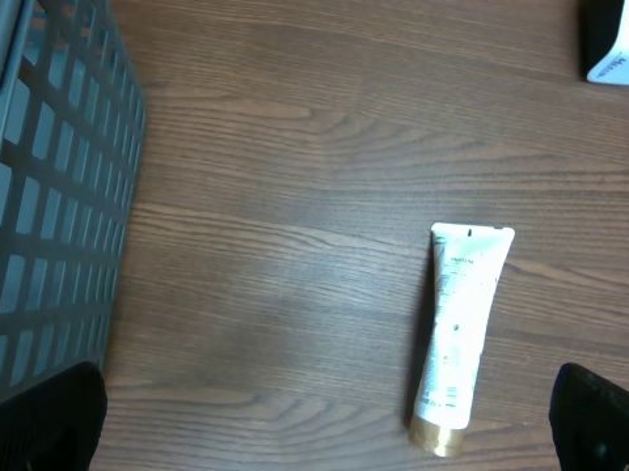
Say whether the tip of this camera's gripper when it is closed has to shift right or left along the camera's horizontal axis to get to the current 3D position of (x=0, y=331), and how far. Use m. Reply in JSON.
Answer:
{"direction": "left", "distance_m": 0.138}

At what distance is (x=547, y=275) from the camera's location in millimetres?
438

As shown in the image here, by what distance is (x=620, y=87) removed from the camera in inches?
18.53

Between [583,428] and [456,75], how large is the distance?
0.444 m

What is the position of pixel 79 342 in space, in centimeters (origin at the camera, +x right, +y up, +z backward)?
(-16.0, -7.3, -29.1)

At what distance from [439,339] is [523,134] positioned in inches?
9.64

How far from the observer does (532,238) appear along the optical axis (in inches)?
17.35

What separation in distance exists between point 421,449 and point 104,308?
315mm

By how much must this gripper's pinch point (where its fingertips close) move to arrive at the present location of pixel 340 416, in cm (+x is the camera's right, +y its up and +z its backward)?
(2.4, -13.8, -30.7)

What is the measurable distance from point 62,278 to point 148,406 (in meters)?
0.197

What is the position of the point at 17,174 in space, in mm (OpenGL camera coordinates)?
(-126, 26, -182)

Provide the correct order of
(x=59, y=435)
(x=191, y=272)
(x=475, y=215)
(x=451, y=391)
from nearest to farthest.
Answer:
(x=59, y=435), (x=451, y=391), (x=191, y=272), (x=475, y=215)

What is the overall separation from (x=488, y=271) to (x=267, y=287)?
20.6 cm

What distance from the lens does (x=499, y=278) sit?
43.2cm

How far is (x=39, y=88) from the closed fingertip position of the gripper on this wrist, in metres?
0.185

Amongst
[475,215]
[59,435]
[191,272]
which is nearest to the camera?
[59,435]

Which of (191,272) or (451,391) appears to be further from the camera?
(191,272)

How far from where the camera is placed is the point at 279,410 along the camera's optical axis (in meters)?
0.398

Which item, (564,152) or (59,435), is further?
(564,152)

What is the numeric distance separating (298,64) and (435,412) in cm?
36.0

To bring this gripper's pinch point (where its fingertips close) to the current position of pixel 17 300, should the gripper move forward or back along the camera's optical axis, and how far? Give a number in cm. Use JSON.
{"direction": "forward", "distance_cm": 9.9}

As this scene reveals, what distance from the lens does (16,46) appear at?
0.533ft

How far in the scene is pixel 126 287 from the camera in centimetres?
39.8

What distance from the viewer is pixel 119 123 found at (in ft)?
1.033

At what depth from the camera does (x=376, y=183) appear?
432mm

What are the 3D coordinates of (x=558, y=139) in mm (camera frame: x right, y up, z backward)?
(267, 105, -457)

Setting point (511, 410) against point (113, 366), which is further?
point (511, 410)
